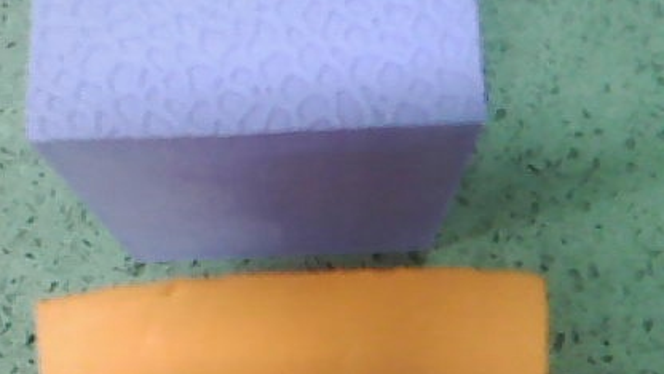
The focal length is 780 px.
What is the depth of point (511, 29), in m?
0.169
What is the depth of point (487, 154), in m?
0.162
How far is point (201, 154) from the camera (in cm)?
10.7
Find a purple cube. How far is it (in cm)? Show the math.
Location: (252, 88)
Edge pixels: (29, 91), (482, 91)
Size in the image = 482 − 29 = 453 px
Real size ≈ 5.9 cm
Depth = focal length × real size ÷ size in the image = 780 × 5.9 ÷ 453 = 10.2 cm
